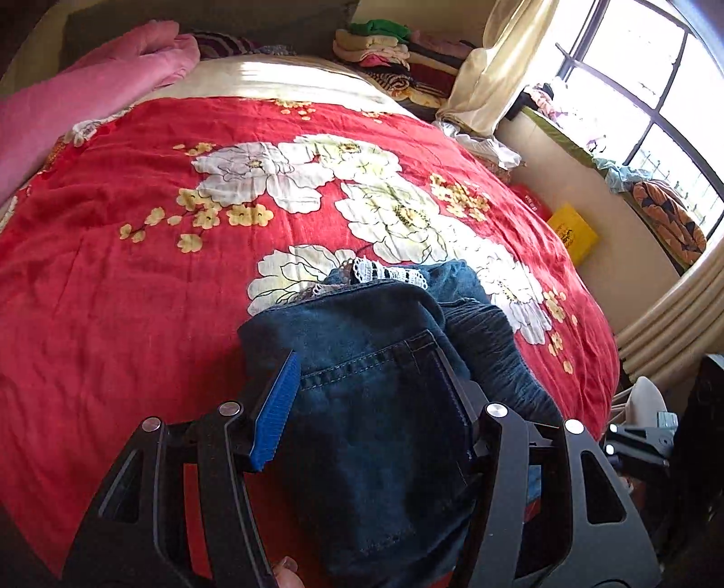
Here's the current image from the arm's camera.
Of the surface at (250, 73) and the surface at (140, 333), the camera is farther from the surface at (250, 73).
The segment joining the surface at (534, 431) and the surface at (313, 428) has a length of 0.090 m.
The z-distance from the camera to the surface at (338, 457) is 0.106 m.
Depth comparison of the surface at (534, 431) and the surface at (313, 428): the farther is the surface at (313, 428).
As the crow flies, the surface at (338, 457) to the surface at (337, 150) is 0.361 m.
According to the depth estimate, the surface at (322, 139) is 0.375 m from the camera.
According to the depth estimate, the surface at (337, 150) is 0.351 m from the camera.
